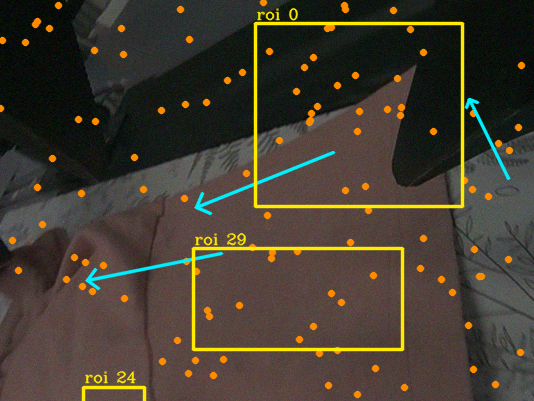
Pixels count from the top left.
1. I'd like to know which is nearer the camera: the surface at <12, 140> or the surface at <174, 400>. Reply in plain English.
Checking the surface at <12, 140> against the surface at <174, 400>, the one with less depth is the surface at <12, 140>.
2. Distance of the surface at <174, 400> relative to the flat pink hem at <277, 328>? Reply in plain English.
The distance of the flat pink hem at <277, 328> from the surface at <174, 400> is about 5 cm.
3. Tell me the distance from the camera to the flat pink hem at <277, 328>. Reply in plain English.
Judging by eye, the flat pink hem at <277, 328> is 21 cm from the camera.
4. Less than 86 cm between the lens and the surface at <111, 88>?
yes
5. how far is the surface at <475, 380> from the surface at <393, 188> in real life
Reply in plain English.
The straight-line distance between the surface at <393, 188> and the surface at <475, 380> is 9 cm.
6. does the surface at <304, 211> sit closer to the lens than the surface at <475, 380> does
no
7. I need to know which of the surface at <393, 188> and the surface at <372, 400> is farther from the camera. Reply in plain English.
In this photo, of the surface at <393, 188> and the surface at <372, 400>, the more distant one is the surface at <393, 188>.
